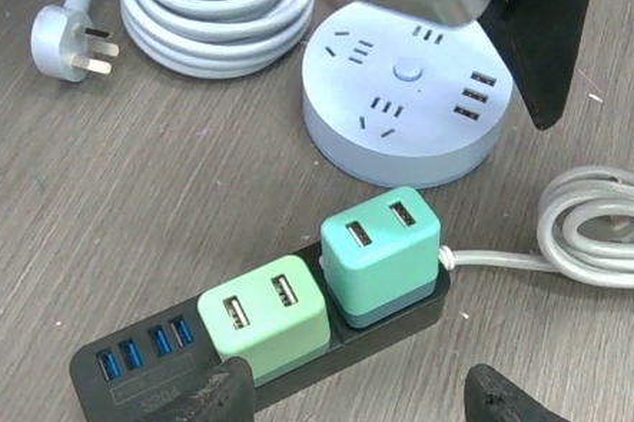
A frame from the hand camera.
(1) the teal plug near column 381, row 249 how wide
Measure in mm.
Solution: 45
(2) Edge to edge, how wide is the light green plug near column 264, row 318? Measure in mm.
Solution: 39
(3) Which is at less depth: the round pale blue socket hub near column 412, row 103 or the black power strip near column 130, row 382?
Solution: black power strip
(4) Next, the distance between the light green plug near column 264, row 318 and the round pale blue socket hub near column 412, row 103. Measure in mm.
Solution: 155
